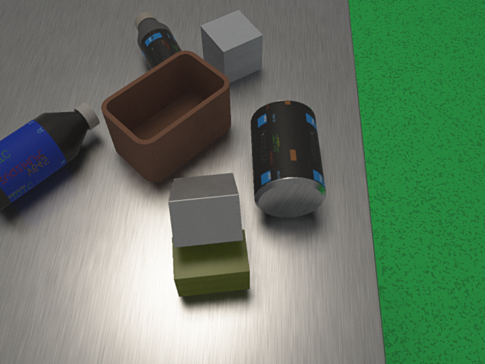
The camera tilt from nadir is 34°.
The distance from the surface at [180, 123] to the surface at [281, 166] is 119 mm.
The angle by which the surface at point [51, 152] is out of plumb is 28°.
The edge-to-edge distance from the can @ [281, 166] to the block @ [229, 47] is 98 mm.
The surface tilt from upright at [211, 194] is 48°.
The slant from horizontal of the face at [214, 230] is 47°.
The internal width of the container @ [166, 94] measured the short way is 73 mm.
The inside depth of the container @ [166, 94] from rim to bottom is 65 mm.
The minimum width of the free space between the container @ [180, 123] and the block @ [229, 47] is 35 mm.
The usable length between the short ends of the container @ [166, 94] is 120 mm.
